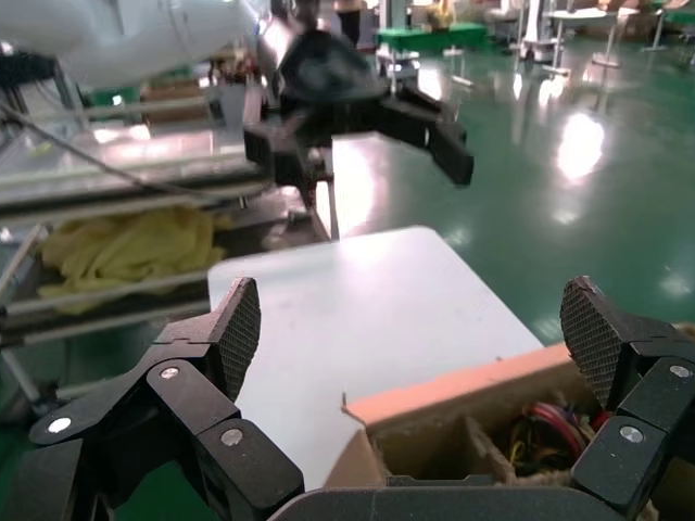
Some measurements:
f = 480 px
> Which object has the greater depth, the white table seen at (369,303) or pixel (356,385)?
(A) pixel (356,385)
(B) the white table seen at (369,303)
(B) the white table seen at (369,303)
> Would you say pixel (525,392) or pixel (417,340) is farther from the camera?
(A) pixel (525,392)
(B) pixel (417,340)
(B) pixel (417,340)
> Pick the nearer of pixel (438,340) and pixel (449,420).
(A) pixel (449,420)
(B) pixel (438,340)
(A) pixel (449,420)
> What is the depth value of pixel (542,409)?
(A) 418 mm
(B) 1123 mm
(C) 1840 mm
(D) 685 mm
(A) 418 mm
